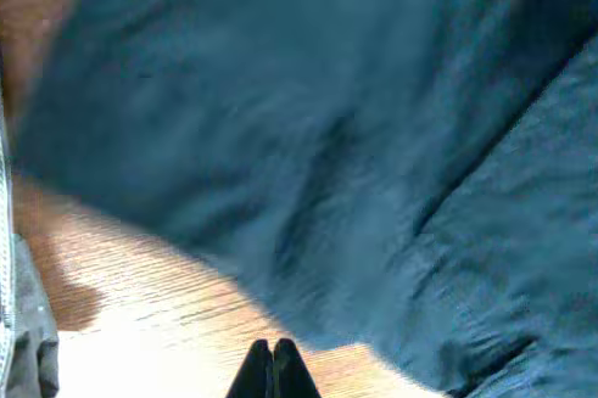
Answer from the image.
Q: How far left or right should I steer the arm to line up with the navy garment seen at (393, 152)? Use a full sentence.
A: The left/right displacement of the navy garment relative to the tool tip is 0.054 meters to the right.
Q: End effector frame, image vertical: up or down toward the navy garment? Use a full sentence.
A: To be aimed dead at the navy garment, I should move in my camera view up.
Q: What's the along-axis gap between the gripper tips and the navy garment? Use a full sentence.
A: For the fingertips to be even with the navy garment, the arm must advance 0.108 meters.
